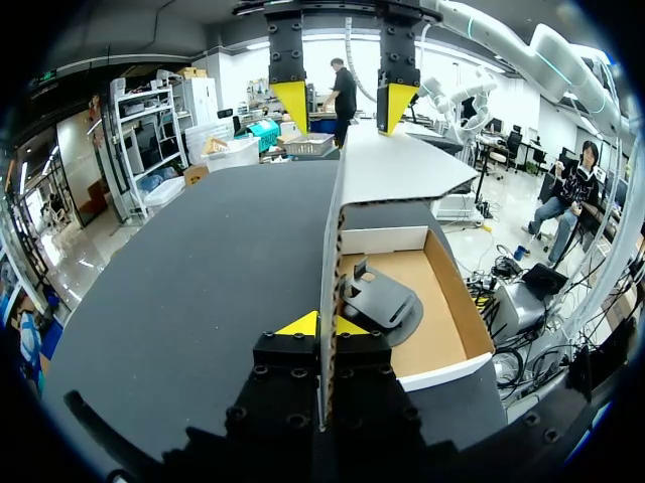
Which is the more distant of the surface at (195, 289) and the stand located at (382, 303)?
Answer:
the surface at (195, 289)
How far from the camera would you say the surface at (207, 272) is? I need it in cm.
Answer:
27.4 centimeters
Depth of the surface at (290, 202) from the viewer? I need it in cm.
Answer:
43.1 centimeters
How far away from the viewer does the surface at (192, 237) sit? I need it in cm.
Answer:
34.8 centimeters
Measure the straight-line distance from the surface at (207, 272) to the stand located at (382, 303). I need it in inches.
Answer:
9.5 inches
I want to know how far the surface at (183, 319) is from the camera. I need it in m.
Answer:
0.206 meters
